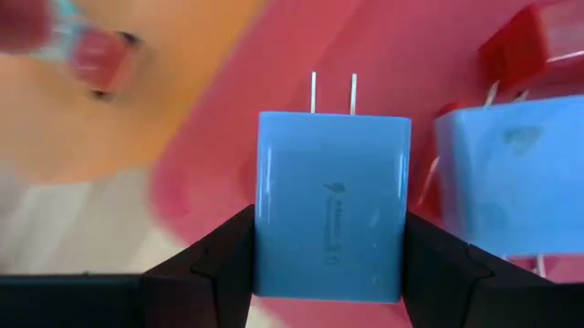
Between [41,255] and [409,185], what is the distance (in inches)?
9.56

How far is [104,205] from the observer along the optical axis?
19.2cm

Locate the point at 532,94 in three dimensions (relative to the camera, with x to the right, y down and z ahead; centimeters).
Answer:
(12.2, -3.7, 15.0)

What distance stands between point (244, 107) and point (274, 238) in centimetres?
11.1

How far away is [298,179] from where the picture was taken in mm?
86

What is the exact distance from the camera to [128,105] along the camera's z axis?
19.1 cm

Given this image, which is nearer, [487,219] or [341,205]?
[341,205]

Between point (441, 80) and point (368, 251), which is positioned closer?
point (368, 251)

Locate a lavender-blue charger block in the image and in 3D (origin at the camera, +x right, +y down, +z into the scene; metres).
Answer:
(330, 205), at (0.010, 0.011, 0.085)

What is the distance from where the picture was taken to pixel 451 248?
0.234 feet

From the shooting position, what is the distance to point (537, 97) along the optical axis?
0.496 feet

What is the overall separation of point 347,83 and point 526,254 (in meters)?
0.115

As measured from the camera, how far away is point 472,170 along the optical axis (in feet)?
0.353

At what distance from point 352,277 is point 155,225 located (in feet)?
0.479

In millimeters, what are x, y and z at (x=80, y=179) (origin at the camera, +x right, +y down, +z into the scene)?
(-143, 9, 195)

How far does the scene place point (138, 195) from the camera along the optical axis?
0.618 ft

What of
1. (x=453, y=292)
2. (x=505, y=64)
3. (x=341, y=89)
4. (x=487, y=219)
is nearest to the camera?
(x=453, y=292)

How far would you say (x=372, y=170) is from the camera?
3.33 inches
